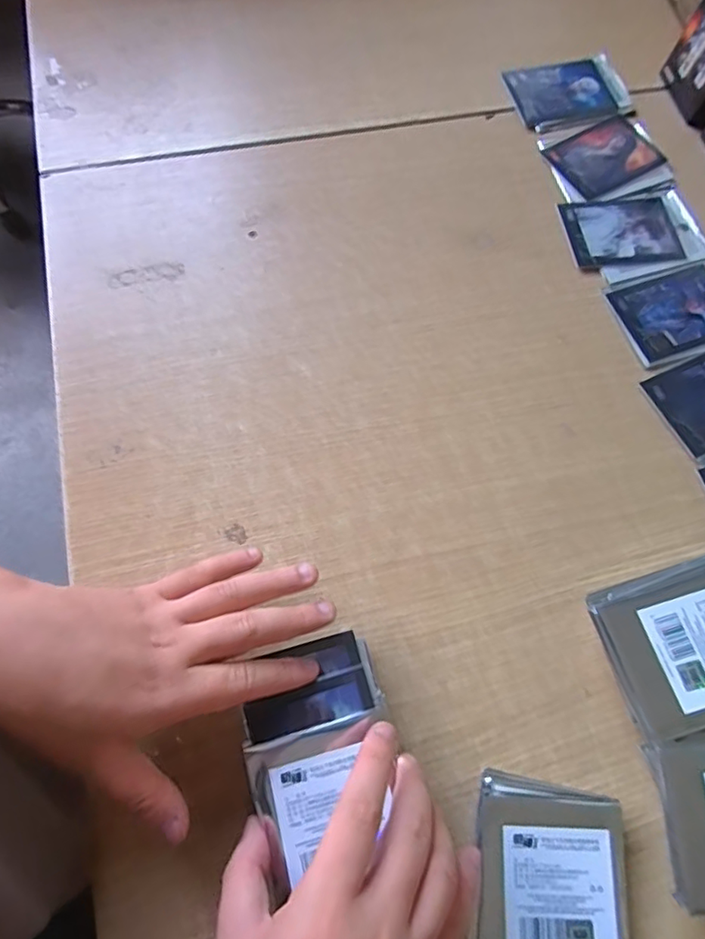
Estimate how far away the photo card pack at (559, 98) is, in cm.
51.6
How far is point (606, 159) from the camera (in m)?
0.487
